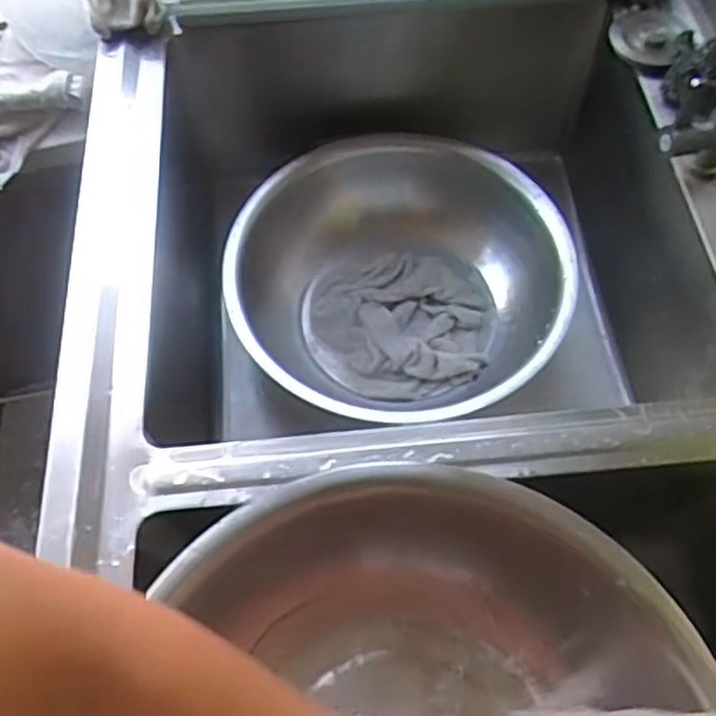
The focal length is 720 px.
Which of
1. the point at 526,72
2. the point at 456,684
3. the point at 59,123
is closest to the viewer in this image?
the point at 456,684

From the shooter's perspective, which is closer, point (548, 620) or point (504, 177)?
point (548, 620)

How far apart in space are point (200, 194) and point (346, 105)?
0.225 metres

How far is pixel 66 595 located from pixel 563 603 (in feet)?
1.216

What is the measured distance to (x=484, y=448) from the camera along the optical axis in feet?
1.839

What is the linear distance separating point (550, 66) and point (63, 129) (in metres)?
0.658

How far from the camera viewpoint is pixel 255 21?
0.808 metres

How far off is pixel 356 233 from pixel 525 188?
9.13 inches

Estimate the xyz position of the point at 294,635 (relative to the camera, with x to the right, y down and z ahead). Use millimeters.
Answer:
(-49, 211, 551)

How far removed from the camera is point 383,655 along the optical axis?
0.557 meters

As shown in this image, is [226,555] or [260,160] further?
[260,160]

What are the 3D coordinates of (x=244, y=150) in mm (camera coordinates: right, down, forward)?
(-148, -273, 947)

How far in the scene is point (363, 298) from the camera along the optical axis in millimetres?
902

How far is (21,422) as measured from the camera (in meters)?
1.582

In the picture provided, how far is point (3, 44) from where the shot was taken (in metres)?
0.998

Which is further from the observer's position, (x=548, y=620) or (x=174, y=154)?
(x=174, y=154)

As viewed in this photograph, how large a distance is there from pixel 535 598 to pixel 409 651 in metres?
0.107

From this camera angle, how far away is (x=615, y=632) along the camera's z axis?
1.674 ft

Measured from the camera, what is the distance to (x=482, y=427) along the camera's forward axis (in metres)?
0.570

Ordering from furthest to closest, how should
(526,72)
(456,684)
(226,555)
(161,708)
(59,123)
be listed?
(59,123), (526,72), (456,684), (226,555), (161,708)

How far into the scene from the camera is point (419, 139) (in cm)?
89.7

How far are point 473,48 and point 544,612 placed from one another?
2.124 ft

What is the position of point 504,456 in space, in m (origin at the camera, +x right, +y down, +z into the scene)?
(0.113, 0.076, 0.558)
